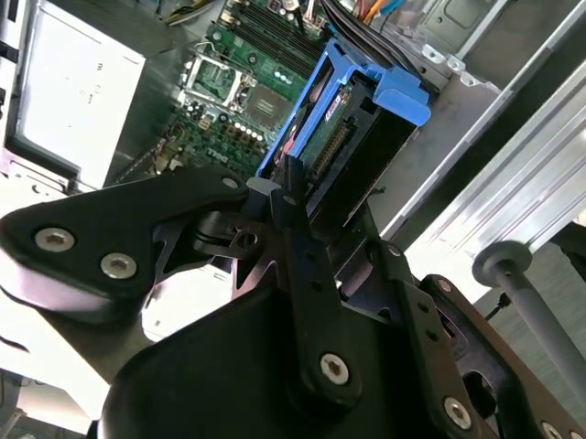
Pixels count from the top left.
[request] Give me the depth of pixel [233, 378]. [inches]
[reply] 2.4 in.
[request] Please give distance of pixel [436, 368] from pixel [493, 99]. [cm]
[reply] 24.9 cm.
